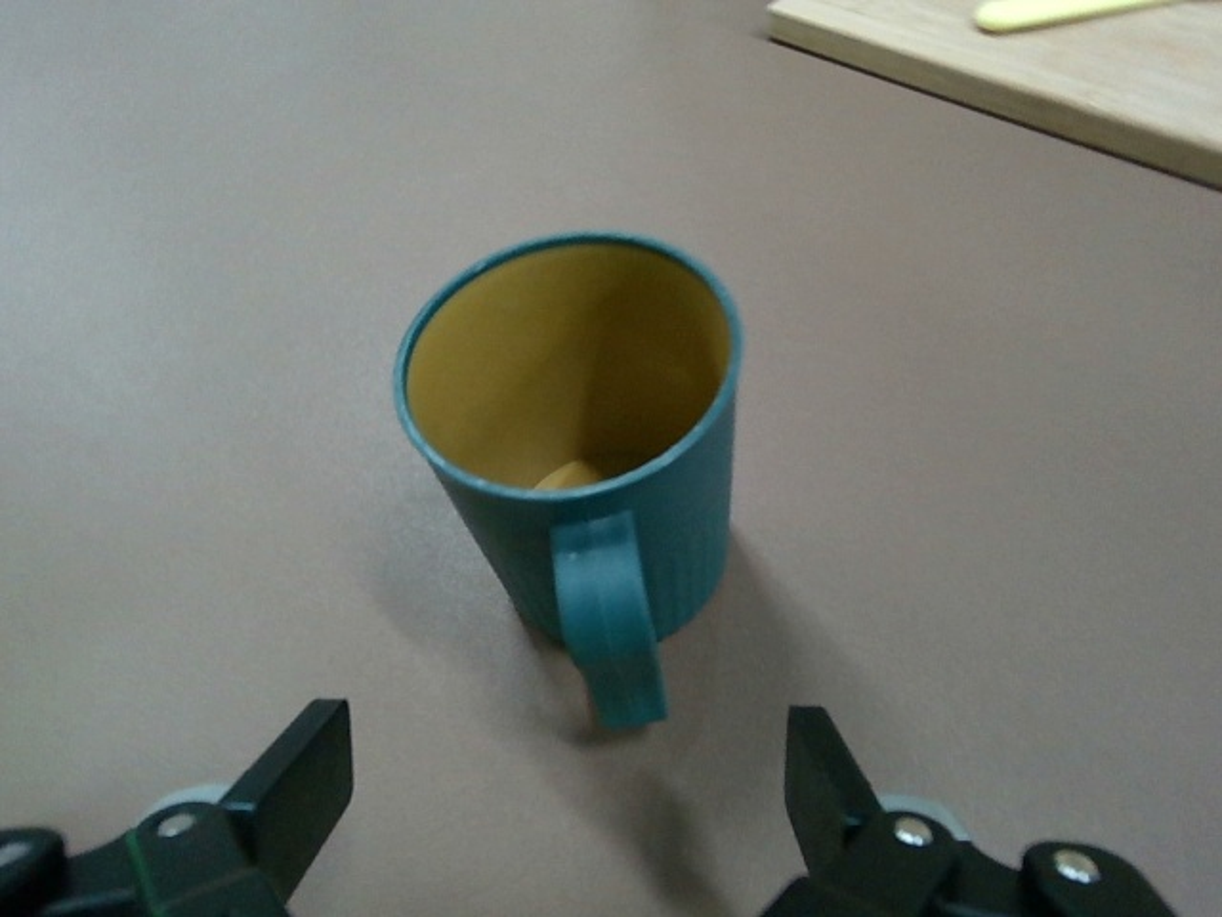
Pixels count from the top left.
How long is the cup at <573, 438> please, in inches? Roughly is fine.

The object referred to as the cup at <573, 438> is roughly 4 in long.

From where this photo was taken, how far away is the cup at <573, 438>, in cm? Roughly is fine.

The z-distance from the camera to the cup at <573, 438> is 26 cm.

